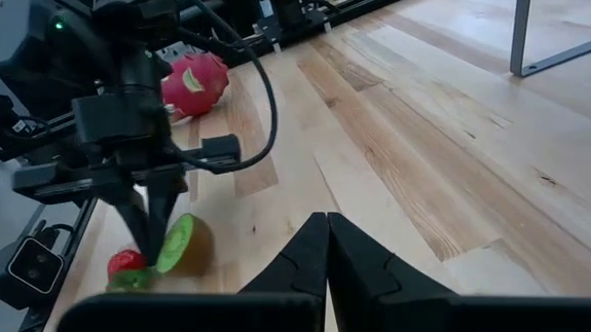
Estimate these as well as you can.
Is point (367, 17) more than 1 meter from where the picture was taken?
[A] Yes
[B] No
B
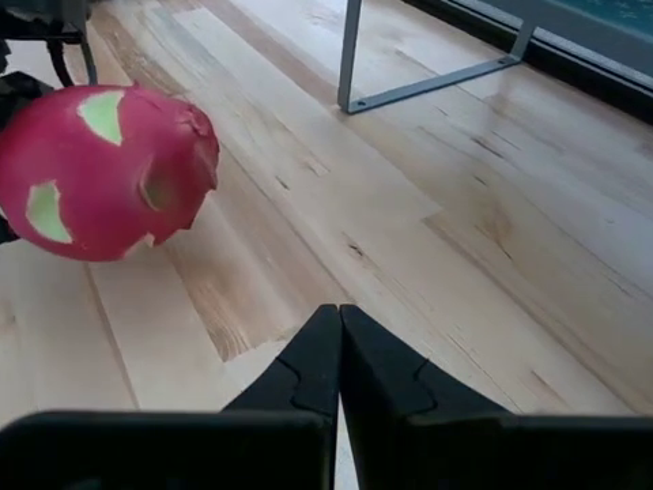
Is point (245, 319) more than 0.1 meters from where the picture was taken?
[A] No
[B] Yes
B
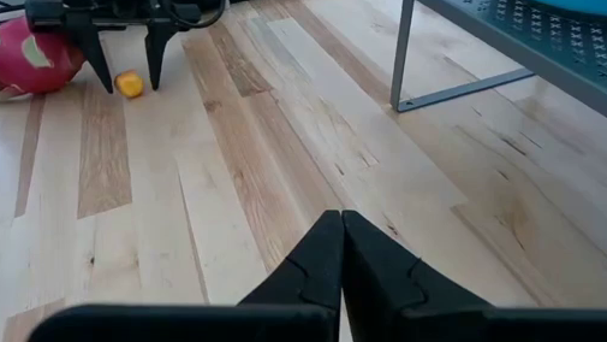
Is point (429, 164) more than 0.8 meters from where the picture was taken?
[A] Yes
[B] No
B
